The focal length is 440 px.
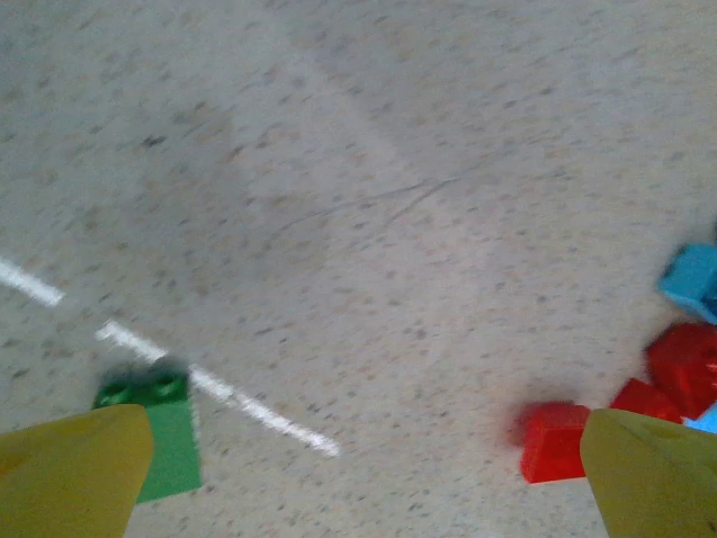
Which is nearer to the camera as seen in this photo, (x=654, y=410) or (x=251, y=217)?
(x=251, y=217)

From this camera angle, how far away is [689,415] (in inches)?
10.01

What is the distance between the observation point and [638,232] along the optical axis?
9.01 inches

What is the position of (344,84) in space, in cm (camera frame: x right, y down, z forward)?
(-0.5, -6.6, 15.6)

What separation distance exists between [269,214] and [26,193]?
7.4cm

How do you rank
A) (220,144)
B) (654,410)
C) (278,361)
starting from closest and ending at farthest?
(220,144), (278,361), (654,410)

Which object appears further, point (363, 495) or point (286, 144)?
point (363, 495)

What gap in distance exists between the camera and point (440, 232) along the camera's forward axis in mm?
186

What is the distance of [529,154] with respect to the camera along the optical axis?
0.628ft

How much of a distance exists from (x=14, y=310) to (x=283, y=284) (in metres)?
0.086

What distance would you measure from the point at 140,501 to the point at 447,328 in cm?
13.9

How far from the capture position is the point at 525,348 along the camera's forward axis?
0.222m

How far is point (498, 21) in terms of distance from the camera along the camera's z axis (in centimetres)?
17.0

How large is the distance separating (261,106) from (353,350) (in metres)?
0.102

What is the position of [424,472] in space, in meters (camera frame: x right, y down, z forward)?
(0.033, 0.102, 0.220)

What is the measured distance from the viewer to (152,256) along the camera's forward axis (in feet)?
0.487

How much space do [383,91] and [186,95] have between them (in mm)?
69

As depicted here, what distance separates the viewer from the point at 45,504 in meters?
0.065

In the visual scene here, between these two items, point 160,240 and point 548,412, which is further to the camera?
point 548,412

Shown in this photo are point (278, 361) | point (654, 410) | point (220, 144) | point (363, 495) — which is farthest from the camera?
point (654, 410)

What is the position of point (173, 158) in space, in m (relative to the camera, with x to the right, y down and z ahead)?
(-0.060, -0.036, 0.143)

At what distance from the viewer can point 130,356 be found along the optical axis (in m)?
0.154

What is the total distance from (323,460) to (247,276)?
0.307 ft
